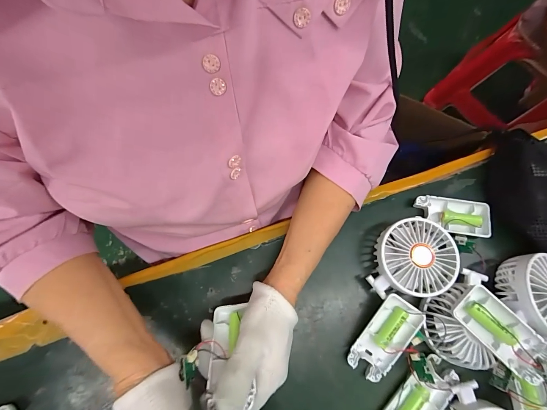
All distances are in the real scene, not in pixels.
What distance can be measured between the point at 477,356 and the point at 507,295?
0.089 m

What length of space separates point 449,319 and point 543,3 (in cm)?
95.4

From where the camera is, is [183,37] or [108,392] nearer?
[183,37]

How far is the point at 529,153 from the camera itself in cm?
34.4

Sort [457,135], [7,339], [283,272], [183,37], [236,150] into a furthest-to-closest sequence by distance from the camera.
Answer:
[457,135] > [7,339] > [283,272] > [236,150] > [183,37]

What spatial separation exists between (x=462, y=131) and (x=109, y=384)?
1216 millimetres

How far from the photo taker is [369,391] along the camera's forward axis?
1.039 feet

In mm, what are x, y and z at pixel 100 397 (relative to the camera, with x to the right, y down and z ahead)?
(-194, 215, 312)

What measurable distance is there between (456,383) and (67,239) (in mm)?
446

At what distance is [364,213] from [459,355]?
18.3 centimetres

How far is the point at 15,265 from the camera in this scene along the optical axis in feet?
0.845

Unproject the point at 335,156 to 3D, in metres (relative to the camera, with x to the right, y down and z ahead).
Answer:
(0.070, -0.055, 0.319)

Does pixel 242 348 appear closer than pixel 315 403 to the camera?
Yes

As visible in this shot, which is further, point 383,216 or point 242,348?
point 383,216

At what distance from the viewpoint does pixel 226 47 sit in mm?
200

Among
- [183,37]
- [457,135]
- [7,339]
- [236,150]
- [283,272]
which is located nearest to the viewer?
[183,37]

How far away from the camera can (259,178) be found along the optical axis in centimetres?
27.4

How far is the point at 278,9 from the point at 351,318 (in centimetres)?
32.3

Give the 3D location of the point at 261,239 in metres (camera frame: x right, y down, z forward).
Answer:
(-0.016, 0.045, 0.360)

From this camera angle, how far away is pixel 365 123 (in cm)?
29.9

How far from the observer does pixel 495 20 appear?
5.086 feet

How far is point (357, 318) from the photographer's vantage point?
0.338 meters

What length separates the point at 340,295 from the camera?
0.342m
